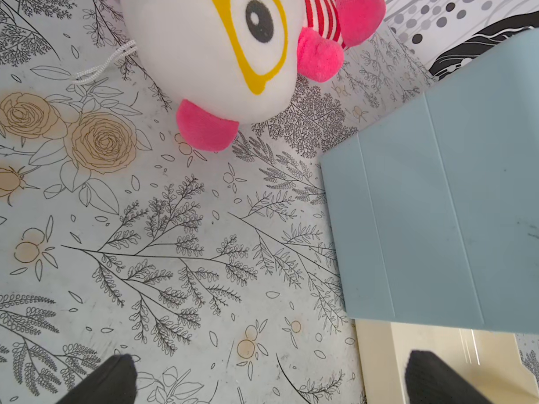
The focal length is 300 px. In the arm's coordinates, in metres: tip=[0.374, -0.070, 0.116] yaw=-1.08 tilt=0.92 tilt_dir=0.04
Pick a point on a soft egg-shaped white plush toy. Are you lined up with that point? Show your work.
Soft egg-shaped white plush toy: pixel (227, 37)
Spot straight below the gripper: (181, 336)
Error right in the picture ≈ -0.008 m, ignoring height (the point only appears right of the landing spot because of the viewpoint)
Error up in the picture ≈ 0.149 m
Picture right, in the arm's axes = (cos(yaw), sin(yaw)) = (cos(-1.08), sin(-1.08)) = (0.471, -0.882)
Picture up, in the arm's axes = (-sin(yaw), cos(yaw)) = (0.882, 0.471)
Move = error right × picture right + error up × picture up = -0.008 × (0.471, -0.882) + 0.149 × (0.882, 0.471) = (0.128, 0.077) m
Goal = tip + move = (0.374, -0.070) + (0.128, 0.077) = (0.502, 0.007) m
Distance to move = √(0.128² + 0.077²) = 0.149 m
Lined up (within 0.02 m)? 0.149 ≥ 0.02, so no
